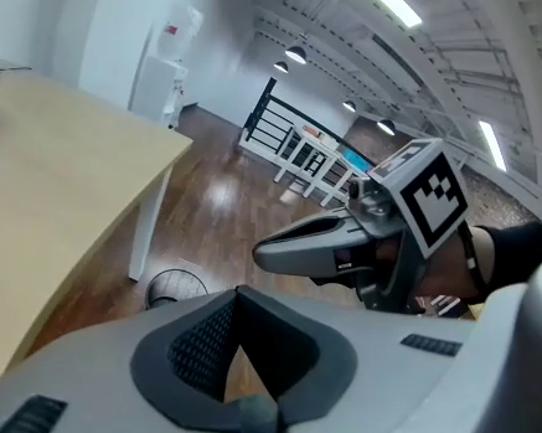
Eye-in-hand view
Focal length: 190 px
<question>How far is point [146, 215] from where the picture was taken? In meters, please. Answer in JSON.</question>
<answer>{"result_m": 0.488}</answer>
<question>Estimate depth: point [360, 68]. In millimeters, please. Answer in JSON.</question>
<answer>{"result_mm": 3461}</answer>
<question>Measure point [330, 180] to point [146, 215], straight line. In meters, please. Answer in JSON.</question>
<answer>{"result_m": 3.392}</answer>
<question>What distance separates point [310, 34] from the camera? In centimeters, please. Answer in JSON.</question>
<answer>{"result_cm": 297.0}</answer>
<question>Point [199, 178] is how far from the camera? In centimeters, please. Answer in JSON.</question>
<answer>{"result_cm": 163.4}</answer>
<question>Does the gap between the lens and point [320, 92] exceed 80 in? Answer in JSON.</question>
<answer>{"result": true}</answer>
